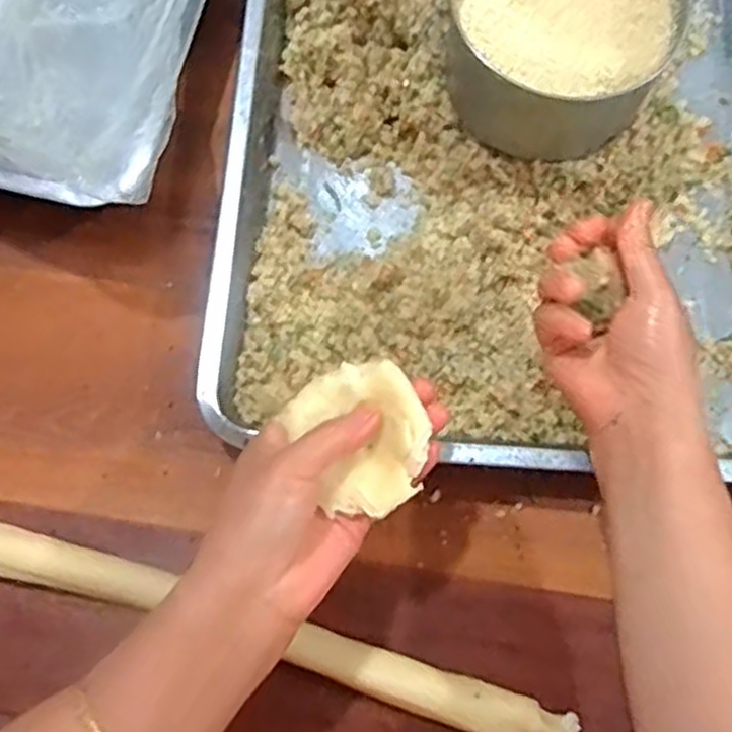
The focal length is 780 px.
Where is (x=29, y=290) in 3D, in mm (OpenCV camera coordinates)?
(-239, -54, 556)

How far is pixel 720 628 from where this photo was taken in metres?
0.356

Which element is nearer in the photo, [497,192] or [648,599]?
[648,599]

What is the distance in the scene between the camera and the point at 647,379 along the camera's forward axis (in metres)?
0.402

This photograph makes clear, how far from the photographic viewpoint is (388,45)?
1.890 feet

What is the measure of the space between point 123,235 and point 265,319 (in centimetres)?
14.3

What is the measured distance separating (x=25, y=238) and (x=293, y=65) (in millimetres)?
232

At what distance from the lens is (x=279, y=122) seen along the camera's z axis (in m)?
0.568

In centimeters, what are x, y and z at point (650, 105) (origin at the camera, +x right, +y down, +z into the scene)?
(20.7, -18.9, 56.8)

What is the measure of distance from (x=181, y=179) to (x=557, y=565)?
0.375 metres

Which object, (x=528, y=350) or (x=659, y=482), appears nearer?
(x=659, y=482)

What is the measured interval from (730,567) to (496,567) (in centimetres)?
16.3

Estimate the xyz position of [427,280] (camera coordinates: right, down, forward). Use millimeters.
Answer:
(41, -57, 518)

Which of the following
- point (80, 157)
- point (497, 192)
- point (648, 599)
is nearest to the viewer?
point (648, 599)

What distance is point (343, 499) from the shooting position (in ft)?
1.253

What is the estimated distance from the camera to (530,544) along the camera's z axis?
1.632ft

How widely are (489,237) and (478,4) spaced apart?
5.75 inches

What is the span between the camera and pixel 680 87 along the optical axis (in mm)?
590

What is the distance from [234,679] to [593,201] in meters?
0.377

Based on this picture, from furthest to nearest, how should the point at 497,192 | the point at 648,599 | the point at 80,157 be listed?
the point at 497,192
the point at 80,157
the point at 648,599

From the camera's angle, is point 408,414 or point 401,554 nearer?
point 408,414

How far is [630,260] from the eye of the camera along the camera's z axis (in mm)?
417

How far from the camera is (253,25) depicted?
54.5 centimetres
